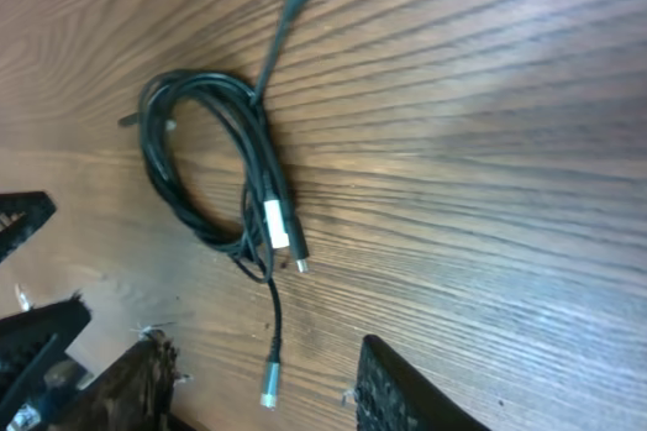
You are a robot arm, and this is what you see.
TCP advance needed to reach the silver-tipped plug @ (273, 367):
15.1cm
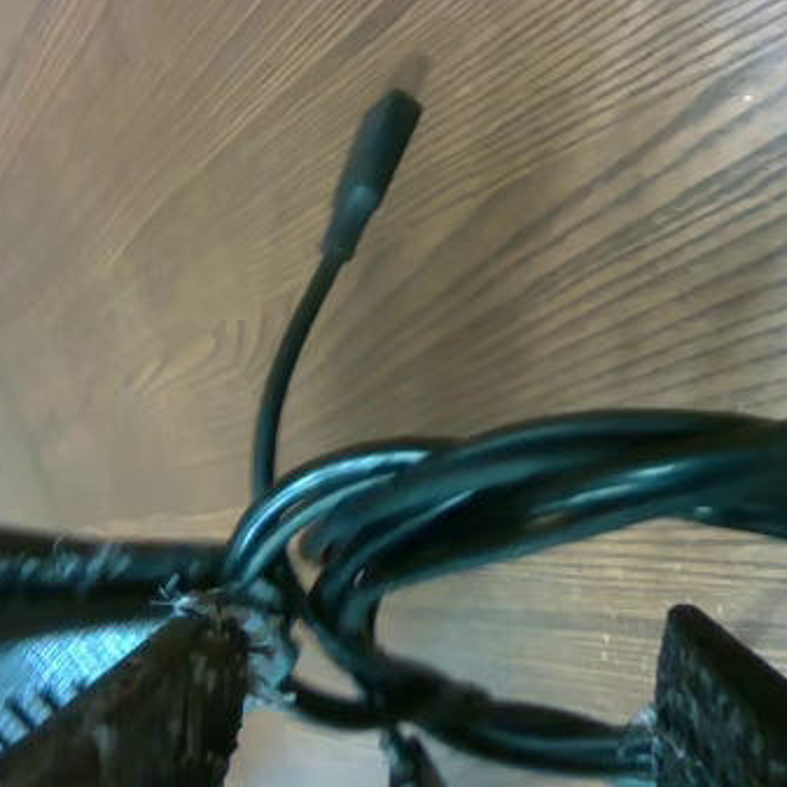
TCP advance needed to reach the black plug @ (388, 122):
26.8cm
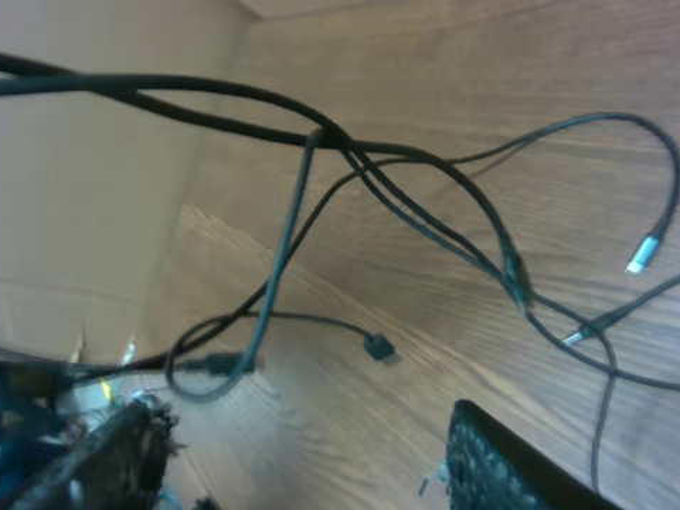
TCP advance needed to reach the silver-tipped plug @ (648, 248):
24.2cm
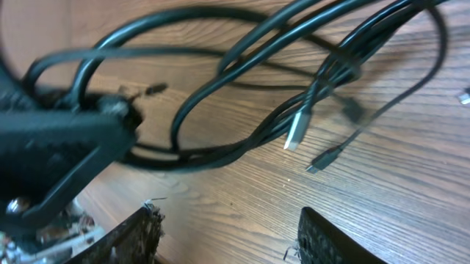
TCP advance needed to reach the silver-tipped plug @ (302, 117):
6.5cm
